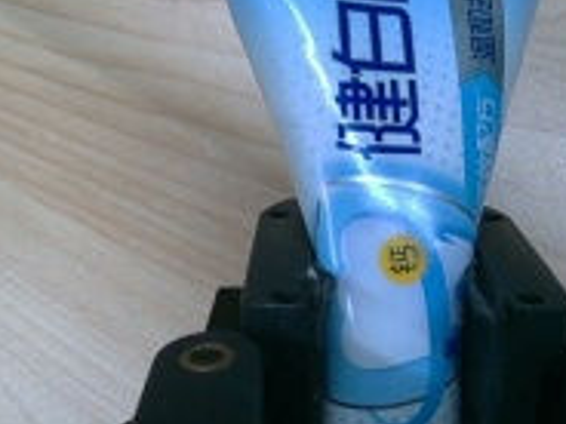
Can you tell how far the spot at pixel <272, 370> is from the camera in inches?
3.0 inches
The toothpaste tube seen at <398, 170> closer than 1.4 inches to the lens?
nope
Estimate, in the real 3D scene, the distance from the toothpaste tube seen at <398, 170> to the spot at pixel <327, 35>. Answer in inches.
0.8 inches
